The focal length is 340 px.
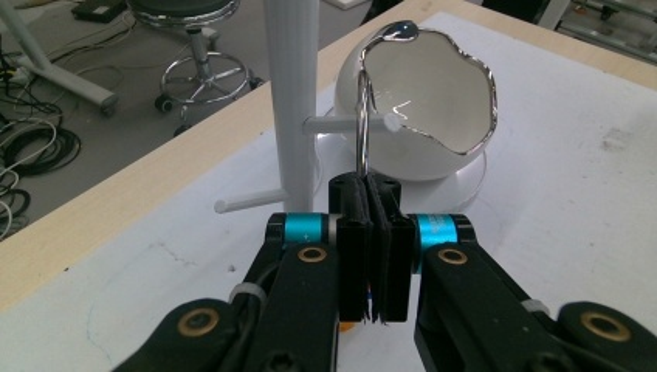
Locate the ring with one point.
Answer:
[361, 117]

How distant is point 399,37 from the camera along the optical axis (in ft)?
0.820

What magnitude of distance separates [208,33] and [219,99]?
1.661 feet

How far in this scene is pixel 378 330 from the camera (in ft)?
0.766

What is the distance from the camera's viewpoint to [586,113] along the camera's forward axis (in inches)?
15.71

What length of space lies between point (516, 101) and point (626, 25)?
2345 millimetres

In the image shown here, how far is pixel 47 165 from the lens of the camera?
112.4cm

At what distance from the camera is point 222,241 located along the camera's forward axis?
0.888ft

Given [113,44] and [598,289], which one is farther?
[113,44]

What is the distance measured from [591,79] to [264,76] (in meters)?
1.214

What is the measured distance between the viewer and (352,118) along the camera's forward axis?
133 mm

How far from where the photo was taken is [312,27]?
12.9cm

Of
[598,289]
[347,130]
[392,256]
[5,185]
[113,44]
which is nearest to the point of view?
[392,256]

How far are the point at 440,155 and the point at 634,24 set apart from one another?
262.7 centimetres

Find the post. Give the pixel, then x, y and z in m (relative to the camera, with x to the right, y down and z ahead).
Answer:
(292,99), at (-0.016, -0.038, 0.147)

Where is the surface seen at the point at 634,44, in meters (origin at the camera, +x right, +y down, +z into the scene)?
(1.694, -0.787, 1.855)

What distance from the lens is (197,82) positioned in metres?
1.380

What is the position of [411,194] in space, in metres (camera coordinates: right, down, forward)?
(0.072, 0.007, 0.293)

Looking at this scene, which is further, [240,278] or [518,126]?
[518,126]
